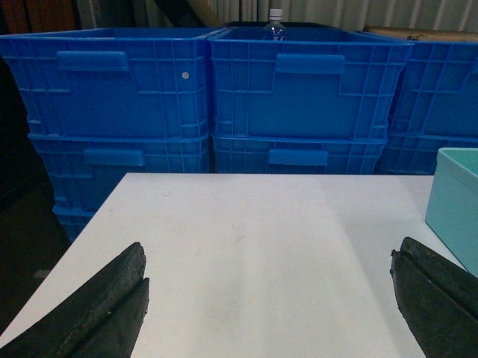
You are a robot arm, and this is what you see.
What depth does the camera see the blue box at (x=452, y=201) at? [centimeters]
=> About 35.2 centimetres
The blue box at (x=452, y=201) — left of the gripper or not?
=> No
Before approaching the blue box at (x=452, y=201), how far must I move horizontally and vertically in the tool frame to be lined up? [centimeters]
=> 23.5 centimetres right, then 12.4 centimetres down
